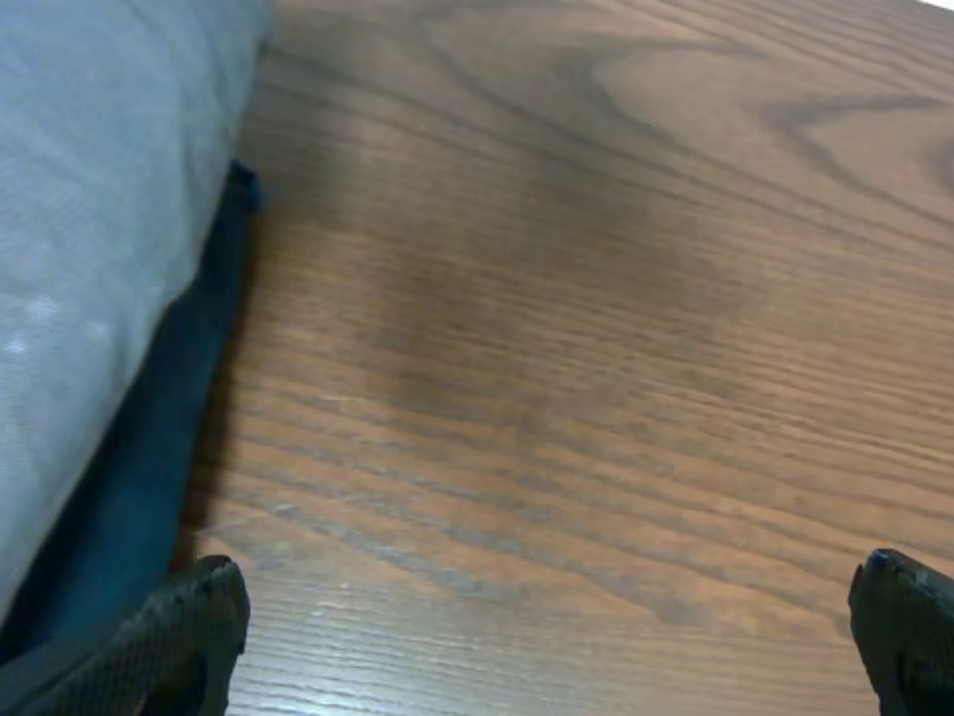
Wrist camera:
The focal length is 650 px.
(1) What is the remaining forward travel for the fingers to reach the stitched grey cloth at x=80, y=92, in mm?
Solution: 95 mm
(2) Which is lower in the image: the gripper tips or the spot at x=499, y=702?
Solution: The spot at x=499, y=702
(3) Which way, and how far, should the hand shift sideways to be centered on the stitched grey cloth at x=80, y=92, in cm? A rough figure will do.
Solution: Left by 11 cm
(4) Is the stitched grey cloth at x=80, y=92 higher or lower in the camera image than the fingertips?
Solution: Higher
